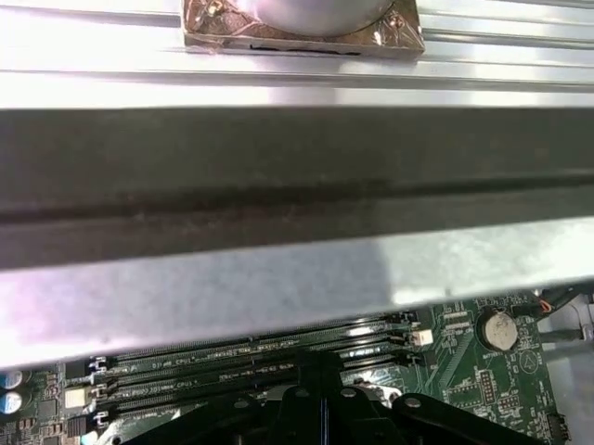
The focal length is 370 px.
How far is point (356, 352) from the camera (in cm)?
18.1
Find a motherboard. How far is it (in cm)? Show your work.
Pixel: (471, 352)
Edge pixels: (40, 368), (547, 368)
Size in the image = 547 - 40 = 507 px
Real size ≈ 25.6 cm
Distance = focal length × real size / size in the image = 370 × 25.6 / 507 = 18.7 cm
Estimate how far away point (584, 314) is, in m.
0.240
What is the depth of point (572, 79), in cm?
28.9
